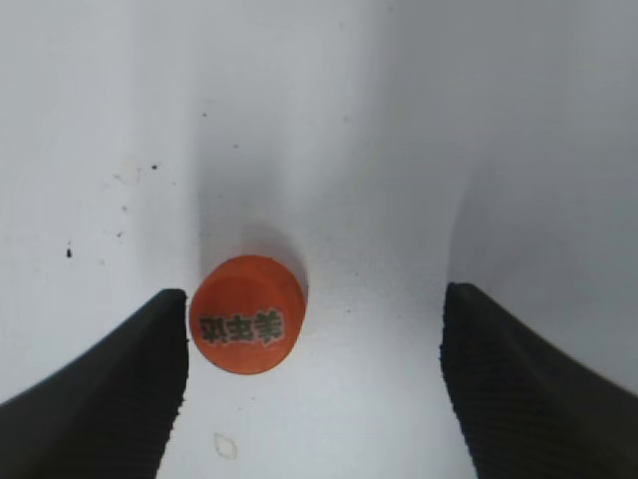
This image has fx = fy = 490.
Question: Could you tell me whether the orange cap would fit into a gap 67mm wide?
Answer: yes

